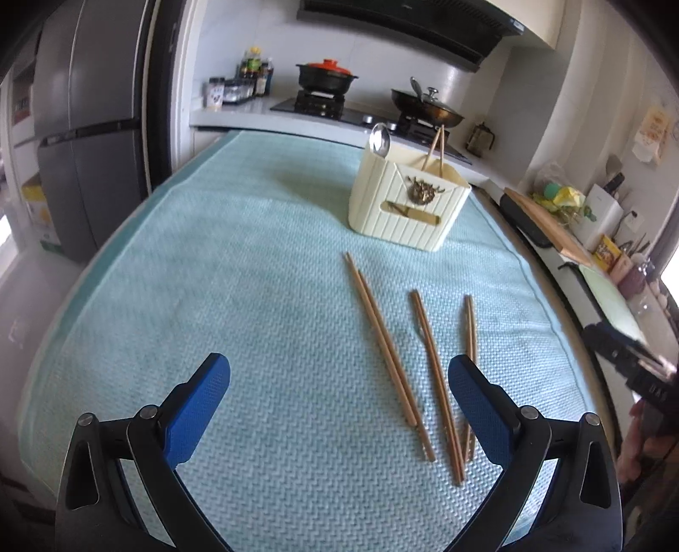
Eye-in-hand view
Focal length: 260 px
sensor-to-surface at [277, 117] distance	64.6 cm
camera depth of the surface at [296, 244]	34.5 cm
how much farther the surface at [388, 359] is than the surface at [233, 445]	8.5 cm
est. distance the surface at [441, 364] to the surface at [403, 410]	7.9 cm
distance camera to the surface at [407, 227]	37.8 cm
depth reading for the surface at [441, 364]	26.2 cm
